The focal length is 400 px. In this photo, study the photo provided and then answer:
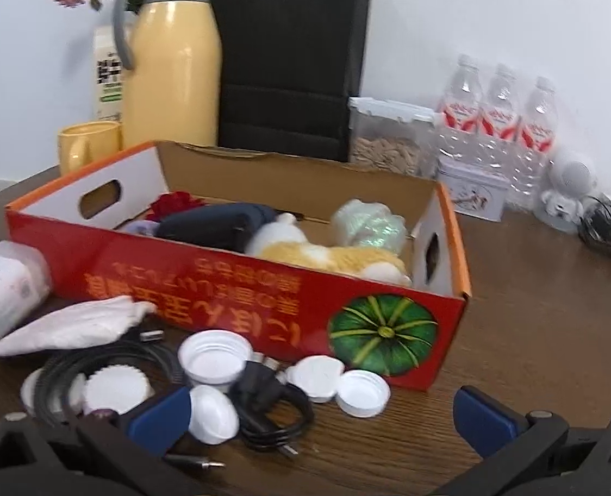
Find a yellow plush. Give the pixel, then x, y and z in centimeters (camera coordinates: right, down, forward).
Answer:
[329, 257], at (1.4, 0.6, 24.5)

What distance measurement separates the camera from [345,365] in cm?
22.8

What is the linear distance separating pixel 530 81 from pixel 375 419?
590mm

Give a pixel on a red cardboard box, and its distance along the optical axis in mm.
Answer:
(236, 281), 219 mm

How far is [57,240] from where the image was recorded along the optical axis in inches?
9.49

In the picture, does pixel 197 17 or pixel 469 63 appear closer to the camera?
pixel 197 17

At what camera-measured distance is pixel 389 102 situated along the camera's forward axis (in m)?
0.597

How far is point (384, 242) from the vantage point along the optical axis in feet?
1.091

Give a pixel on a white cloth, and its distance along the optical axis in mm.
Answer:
[73,325], 185 mm

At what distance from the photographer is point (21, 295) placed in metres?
0.225

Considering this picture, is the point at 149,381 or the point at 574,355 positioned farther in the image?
the point at 574,355

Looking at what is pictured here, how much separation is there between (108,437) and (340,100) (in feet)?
1.764

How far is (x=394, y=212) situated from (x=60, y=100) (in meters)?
0.874

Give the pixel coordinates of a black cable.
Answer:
(269, 406)

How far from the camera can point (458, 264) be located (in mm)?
226

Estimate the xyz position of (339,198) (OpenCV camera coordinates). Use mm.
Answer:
(35, -53, 422)

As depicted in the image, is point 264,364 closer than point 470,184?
Yes

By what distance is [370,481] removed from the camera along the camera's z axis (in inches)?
6.68

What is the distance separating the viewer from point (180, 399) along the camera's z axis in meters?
0.115

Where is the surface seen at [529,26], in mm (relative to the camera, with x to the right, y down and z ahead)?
(347, -366, 503)

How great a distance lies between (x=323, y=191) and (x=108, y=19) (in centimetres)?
69.3
